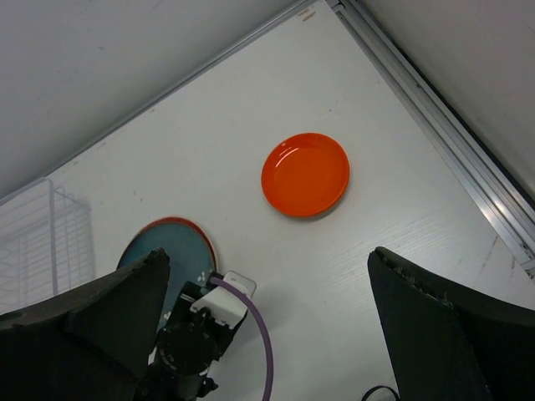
Sideways, where's the orange plate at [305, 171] compared to the fingertips? Answer in centimeters. Answer in JSON. Positive means left. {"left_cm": -6.3}
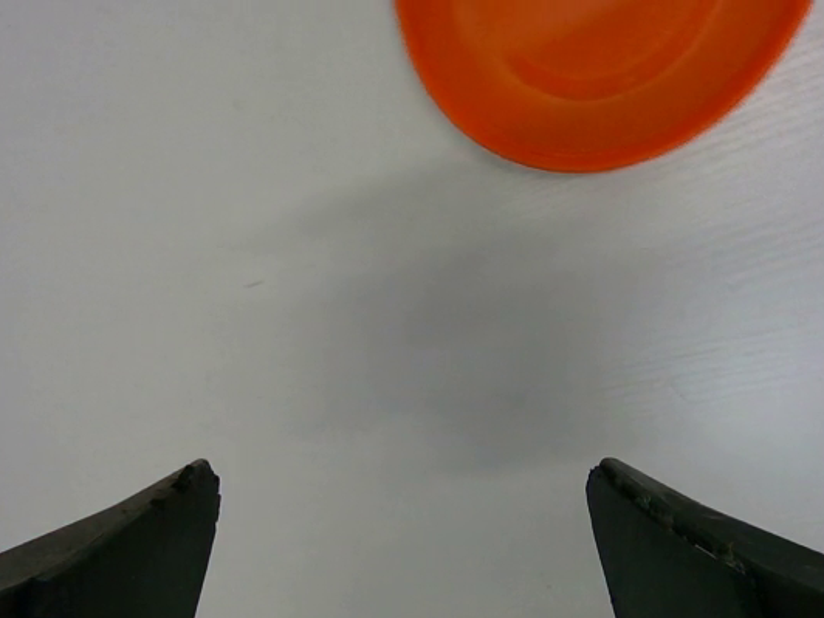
Sideways, where's the orange plate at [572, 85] compared to the fingertips? Answer in centimeters. Answer in JSON. Use signs: + is left. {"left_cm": -6.8}
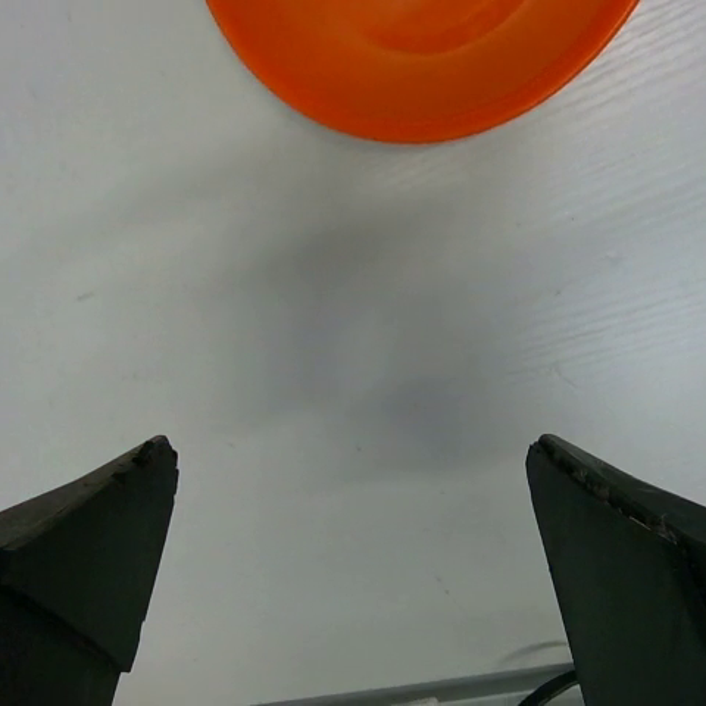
Sideways, where's the orange plate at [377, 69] compared to the fingertips? Answer in centimeters. Answer in JSON. Use signs: + is left. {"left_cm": -1.0}
